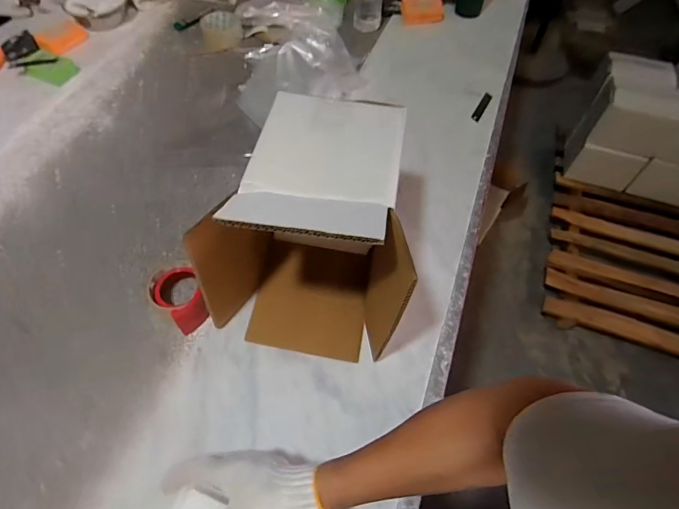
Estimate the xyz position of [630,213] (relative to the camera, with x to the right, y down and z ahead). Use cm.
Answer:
(119.9, -17.1, 184.0)

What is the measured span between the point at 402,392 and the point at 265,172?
0.333 meters

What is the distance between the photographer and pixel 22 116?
0.836 meters

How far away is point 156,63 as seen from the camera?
3.176ft

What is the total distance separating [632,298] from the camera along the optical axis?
1.671 metres

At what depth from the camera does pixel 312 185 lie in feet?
1.506

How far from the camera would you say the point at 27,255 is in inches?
25.63

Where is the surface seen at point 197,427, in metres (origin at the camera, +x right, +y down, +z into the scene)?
(-0.178, 0.216, 0.528)

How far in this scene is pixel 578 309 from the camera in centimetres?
154.9

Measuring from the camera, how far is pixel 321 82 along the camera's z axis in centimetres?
82.3

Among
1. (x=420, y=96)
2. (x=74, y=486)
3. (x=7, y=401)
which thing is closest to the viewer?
(x=74, y=486)

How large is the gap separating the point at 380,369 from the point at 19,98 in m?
0.922

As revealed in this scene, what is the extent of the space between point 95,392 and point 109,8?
933mm

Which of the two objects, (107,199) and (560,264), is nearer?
(107,199)

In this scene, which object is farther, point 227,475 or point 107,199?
point 107,199

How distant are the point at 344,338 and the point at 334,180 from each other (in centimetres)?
23.5

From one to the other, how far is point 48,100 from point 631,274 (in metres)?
1.913

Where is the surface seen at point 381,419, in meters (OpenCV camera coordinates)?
(0.052, 0.208, 0.548)

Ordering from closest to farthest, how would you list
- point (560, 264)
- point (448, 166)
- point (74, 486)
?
1. point (74, 486)
2. point (448, 166)
3. point (560, 264)

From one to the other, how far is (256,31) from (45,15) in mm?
563

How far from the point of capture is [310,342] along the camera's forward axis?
59.3cm

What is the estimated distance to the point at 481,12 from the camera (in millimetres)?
1193

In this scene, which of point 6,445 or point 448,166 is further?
point 448,166
